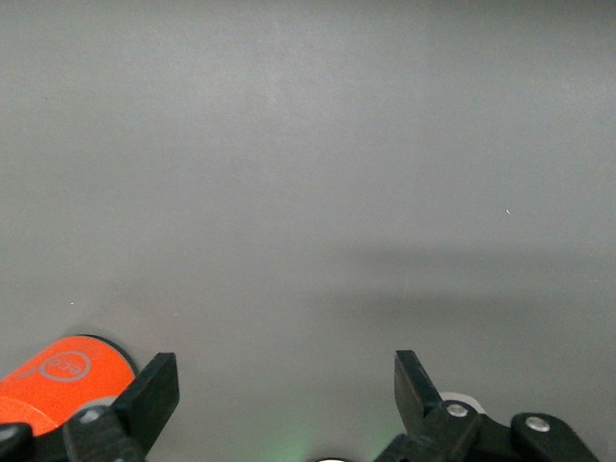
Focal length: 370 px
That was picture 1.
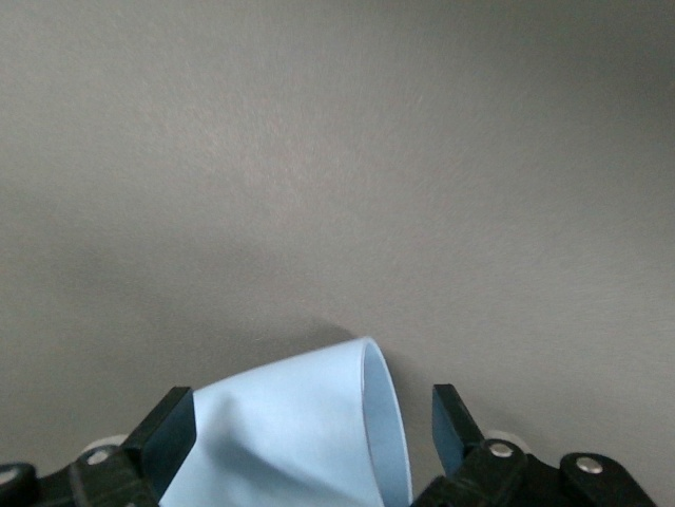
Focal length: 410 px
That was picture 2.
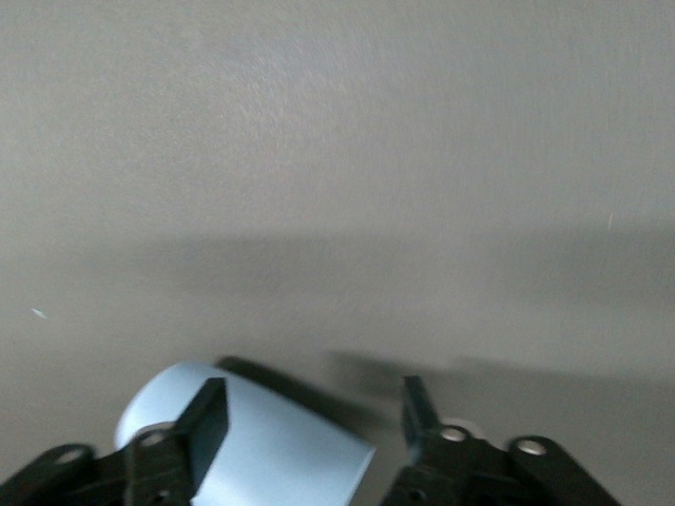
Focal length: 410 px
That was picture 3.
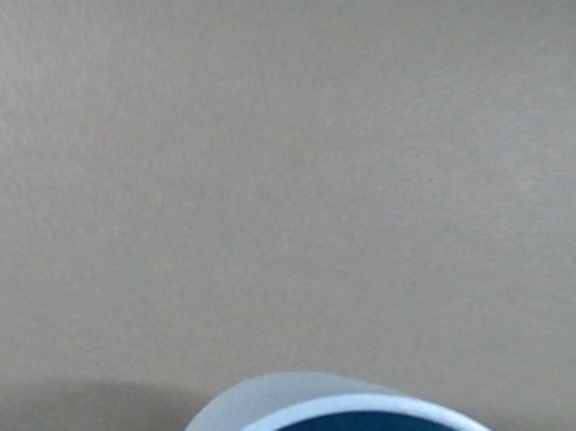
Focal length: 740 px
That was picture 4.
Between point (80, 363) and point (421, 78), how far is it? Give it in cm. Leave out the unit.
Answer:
16.5
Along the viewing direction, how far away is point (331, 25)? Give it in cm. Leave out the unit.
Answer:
28.3
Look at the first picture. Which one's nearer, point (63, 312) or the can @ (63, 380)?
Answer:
can @ (63, 380)
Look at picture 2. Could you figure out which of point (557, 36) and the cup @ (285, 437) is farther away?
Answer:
point (557, 36)
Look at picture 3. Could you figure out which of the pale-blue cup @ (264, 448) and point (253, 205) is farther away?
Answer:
point (253, 205)
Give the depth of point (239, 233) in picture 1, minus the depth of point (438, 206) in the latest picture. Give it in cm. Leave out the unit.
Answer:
29.6
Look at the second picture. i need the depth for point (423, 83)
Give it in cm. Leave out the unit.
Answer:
20.7
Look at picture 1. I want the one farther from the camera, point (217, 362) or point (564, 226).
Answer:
point (217, 362)
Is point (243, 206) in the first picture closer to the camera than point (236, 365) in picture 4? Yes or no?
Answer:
no
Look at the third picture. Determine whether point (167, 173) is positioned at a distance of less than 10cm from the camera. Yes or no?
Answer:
no
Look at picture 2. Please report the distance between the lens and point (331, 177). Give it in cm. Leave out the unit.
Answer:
21.3
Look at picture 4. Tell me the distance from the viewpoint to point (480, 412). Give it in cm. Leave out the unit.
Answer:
28.6
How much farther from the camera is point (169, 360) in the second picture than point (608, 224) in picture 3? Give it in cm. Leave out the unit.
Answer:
7.0
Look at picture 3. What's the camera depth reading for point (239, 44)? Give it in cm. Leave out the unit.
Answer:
18.7
